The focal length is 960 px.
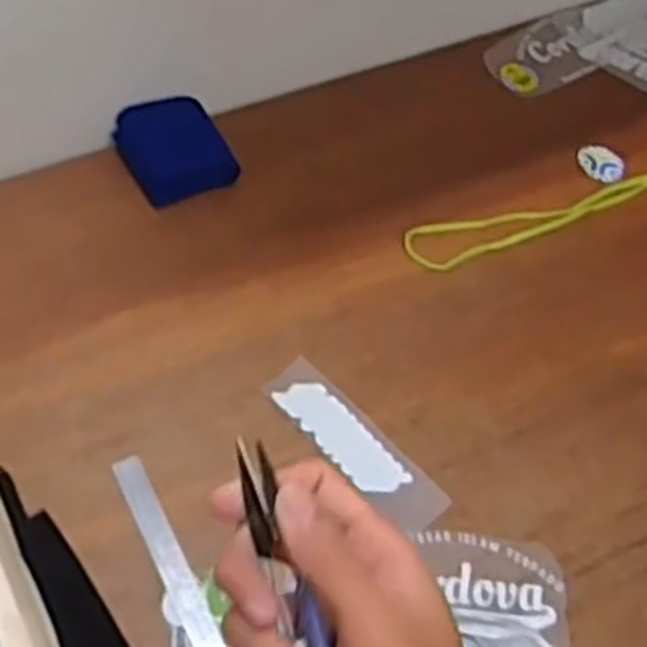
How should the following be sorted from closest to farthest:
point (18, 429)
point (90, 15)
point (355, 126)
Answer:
point (18, 429) → point (90, 15) → point (355, 126)

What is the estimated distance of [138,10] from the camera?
100.7 cm

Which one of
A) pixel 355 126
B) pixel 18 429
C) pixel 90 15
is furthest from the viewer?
pixel 355 126

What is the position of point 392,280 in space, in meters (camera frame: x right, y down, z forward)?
(0.073, -0.047, 1.038)

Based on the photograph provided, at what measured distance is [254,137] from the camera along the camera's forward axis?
112.7 cm

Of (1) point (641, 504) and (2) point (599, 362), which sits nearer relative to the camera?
(1) point (641, 504)

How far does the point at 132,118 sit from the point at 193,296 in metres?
0.228

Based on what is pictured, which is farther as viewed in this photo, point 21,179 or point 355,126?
point 355,126

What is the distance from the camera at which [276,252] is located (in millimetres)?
1044

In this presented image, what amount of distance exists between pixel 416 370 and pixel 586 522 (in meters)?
0.210

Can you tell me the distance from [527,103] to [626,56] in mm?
180

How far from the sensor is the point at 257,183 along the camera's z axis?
3.565 feet

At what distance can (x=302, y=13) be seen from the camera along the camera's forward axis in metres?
1.129

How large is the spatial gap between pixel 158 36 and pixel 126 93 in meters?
0.073

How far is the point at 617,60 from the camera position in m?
1.301

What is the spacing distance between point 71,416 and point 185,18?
0.463 metres

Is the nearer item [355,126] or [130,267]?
[130,267]

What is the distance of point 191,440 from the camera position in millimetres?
898

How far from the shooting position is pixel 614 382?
39.41 inches

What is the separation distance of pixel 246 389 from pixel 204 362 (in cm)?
5.1

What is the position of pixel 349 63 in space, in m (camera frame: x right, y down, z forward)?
(0.032, -0.327, 1.199)

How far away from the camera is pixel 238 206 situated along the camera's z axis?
3.512 ft

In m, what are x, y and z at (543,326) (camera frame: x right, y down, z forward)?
(0.231, 0.003, 1.034)
